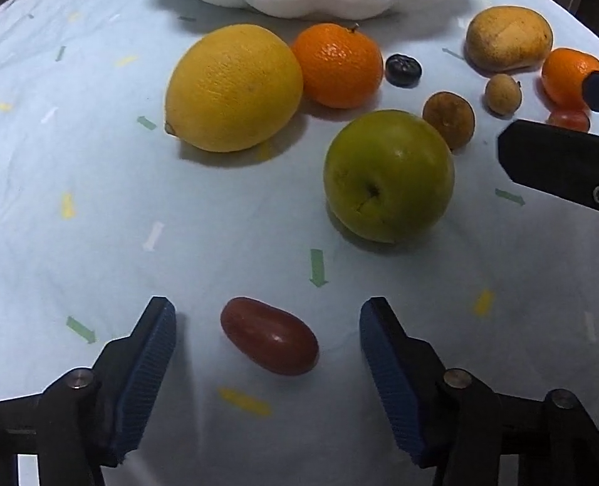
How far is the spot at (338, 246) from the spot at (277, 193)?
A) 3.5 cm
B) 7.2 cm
A
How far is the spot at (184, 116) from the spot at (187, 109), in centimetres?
0.3 cm
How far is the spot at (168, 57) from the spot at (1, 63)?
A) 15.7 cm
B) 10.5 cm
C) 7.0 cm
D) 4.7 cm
A
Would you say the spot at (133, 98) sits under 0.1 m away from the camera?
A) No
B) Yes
A
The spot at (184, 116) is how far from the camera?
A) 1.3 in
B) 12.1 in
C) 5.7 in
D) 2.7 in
C
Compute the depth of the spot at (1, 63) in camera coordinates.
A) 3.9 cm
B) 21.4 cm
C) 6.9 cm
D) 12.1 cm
B
